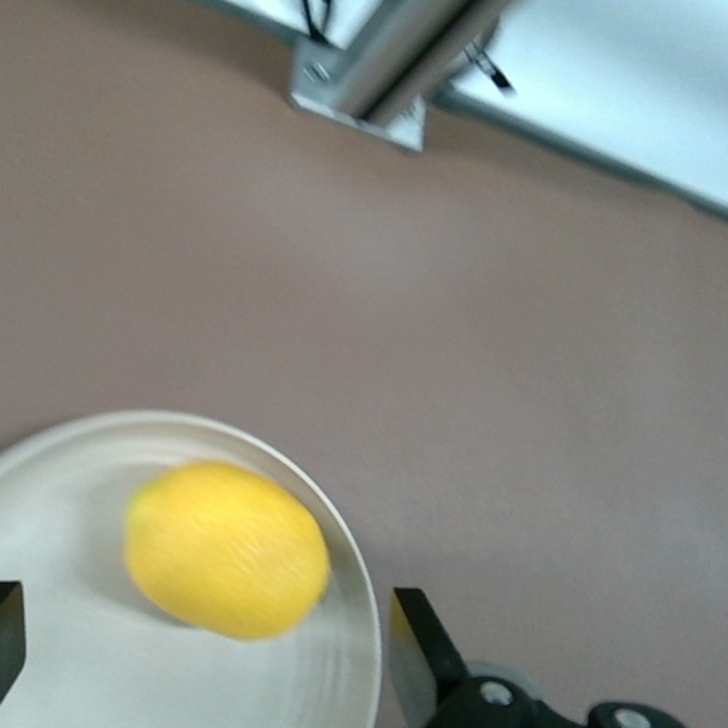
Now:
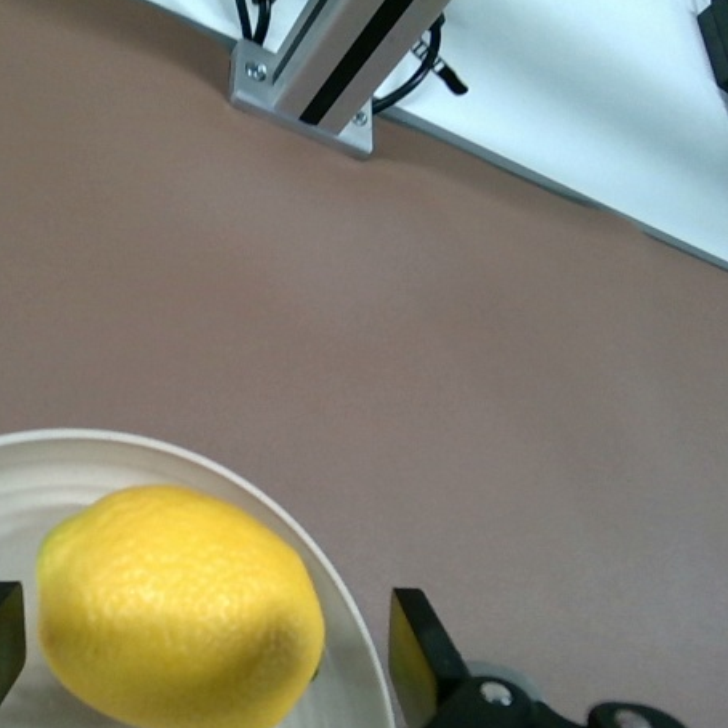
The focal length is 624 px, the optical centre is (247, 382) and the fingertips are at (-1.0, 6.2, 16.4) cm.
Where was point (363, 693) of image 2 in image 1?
[359, 613]
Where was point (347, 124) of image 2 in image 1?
[399, 122]
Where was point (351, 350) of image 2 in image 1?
[384, 336]
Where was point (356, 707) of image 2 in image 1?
[353, 623]
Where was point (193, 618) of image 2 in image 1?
[232, 563]
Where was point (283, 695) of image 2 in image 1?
[295, 615]
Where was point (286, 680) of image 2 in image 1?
[298, 607]
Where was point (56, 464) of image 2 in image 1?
[139, 435]
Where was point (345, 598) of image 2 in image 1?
[352, 546]
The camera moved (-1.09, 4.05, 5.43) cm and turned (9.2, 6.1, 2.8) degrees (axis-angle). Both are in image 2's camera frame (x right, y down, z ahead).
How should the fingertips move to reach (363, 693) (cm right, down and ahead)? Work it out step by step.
Match in image 1: (359, 613)
Lens distortion: small
With the camera's turn undone = (359, 613) rotated by (-9.2, -6.1, -2.8) degrees = (312, 726)
Parallax in x = 312 − 363 = -51 px
Pixels from centre = 312 − 247 = 65 px
Depth = (focal length × move right − pixels from centre × move ahead) / parallax = (624 × (-1.09) − 65 × 5.43) / (-51) = (-680.16 − 352.95) / (-51) = -1033.11 / (-51) = 20.3 cm
Right of the camera = (x − centre x) × depth / focal length = (363 − 247) × 20.3 / 624 = 3.8 cm
Down from the camera = (y − centre y) × depth / focal length = (693 − 382) × 20.3 / 624 = 10.1 cm
Offset = (right, down, depth) − fingertips = (3.8, 10.1, 20.3) − (-1.0, 6.2, 16.4) = (4.8, 3.9, 3.9) cm
Between the fingers? no
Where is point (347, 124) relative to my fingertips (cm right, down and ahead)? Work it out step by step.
Match in image 1: (399, 122)
Lens distortion: small
With the camera's turn undone = (399, 122) rotated by (-9.2, -6.1, -2.8) degrees = (315, 232)
Parallax in y = 232 − 124 = 108 px
Pixels from centre = 232 − 382 = -150 px
Depth = (focal length × move down − pixels from centre × move ahead) / parallax = (624 × 4.05 − (-150) × 5.43) / 108 = (2527.2 − (-814.5)) / 108 = 3341.7 / 108 = 30.9 cm
Right of the camera = (x − centre x) × depth / focal length = (347 − 247) × 30.9 / 624 = 5.0 cm
Down from the camera = (y − centre y) × depth / focal length = (124 − 382) × 30.9 / 624 = -12.8 cm
Offset = (right, down, depth) − fingertips = (5.0, -12.8, 30.9) − (-1.0, 6.2, 16.4) = (6.0, -19.0, 14.5) cm
Between the fingers? no
